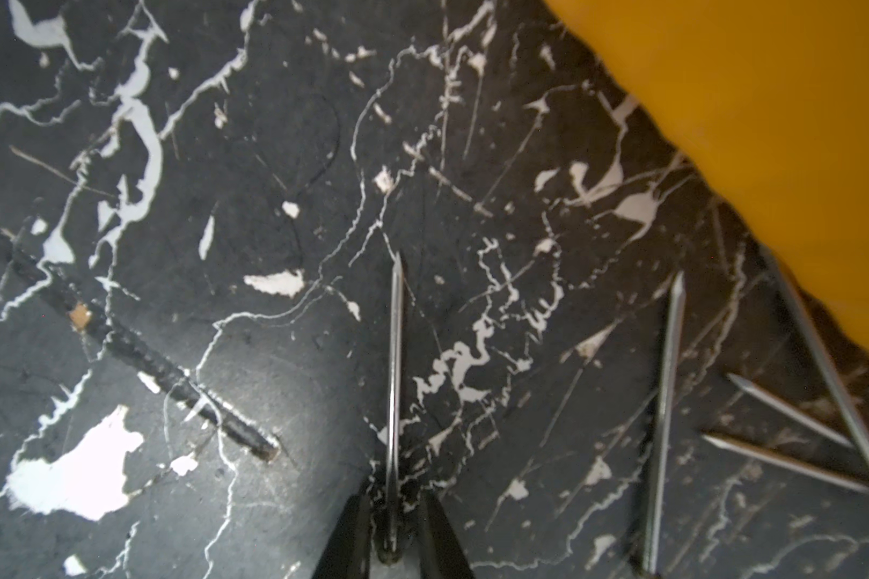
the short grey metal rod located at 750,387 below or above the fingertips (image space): Above.
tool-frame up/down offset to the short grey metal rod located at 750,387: Up 31 millimetres.
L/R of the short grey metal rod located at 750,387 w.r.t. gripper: Right.
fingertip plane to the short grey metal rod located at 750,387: 11 millimetres.
